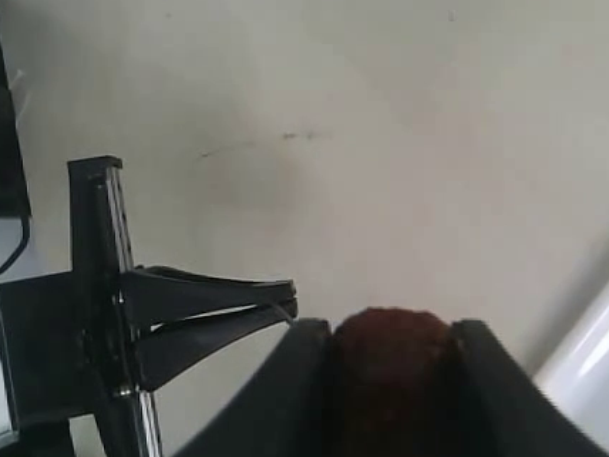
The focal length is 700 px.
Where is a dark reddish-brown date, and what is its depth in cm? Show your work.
Pixel: (389, 403)
Edge pixels: (327, 408), (453, 416)
Apparent size = sqrt((453 - 327)^2 + (416 - 408)^2) = 126 px
Real size ≈ 1.9 cm
Depth = focal length * real size / apparent size = 700 * 1.9 / 126 = 10.6 cm
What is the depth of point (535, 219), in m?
0.316
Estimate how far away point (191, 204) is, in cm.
56.0
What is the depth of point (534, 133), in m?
0.330
